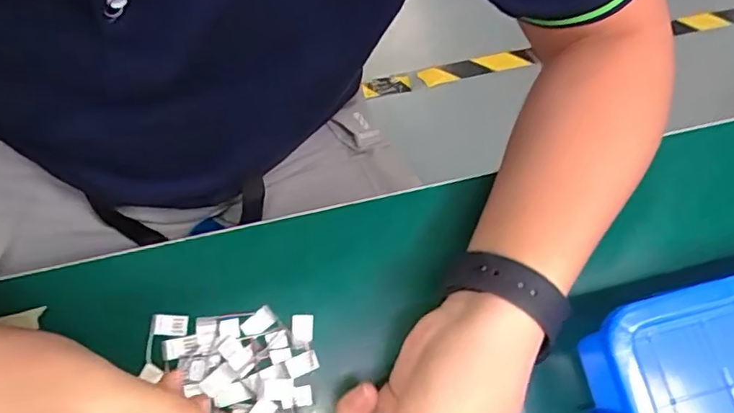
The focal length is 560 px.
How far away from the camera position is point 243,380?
12.72 inches

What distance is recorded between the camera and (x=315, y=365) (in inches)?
13.11

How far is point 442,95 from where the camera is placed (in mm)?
1136

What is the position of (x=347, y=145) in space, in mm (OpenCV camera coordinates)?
(-20, -62, 575)

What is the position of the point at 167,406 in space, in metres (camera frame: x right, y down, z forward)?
(-0.075, 0.075, 0.209)

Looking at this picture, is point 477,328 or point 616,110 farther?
point 616,110

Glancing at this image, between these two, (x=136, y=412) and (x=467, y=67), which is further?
(x=467, y=67)

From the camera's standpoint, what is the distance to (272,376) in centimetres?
32.6

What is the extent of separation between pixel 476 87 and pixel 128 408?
1.02 m

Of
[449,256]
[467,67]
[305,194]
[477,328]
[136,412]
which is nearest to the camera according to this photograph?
[136,412]

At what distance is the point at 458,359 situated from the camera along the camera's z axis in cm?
25.4

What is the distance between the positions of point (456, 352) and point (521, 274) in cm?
5.1

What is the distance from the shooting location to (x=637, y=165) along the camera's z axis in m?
0.30

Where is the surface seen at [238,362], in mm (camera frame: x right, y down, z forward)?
(-75, 91, 325)

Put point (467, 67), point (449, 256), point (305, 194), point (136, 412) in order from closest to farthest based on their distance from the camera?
point (136, 412), point (449, 256), point (305, 194), point (467, 67)

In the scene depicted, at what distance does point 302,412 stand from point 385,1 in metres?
0.25

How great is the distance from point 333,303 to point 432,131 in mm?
840

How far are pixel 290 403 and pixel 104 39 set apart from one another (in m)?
0.23

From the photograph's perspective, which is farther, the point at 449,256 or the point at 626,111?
the point at 449,256

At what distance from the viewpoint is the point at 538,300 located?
271 millimetres

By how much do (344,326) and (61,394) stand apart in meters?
0.17

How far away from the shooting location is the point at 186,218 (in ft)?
1.95

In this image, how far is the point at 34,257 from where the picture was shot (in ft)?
1.65
